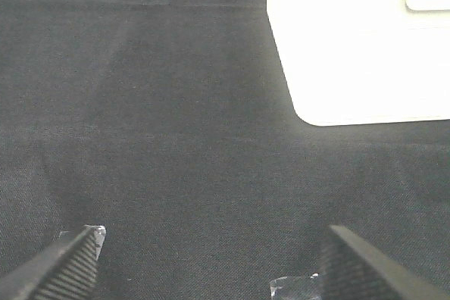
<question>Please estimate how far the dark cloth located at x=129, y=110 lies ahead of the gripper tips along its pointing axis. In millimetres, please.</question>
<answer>To be level with the dark cloth located at x=129, y=110, the gripper must still advance 393 mm.</answer>
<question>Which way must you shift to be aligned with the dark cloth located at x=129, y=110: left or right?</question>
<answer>Relative to the gripper, the dark cloth located at x=129, y=110 is on the left.</answer>
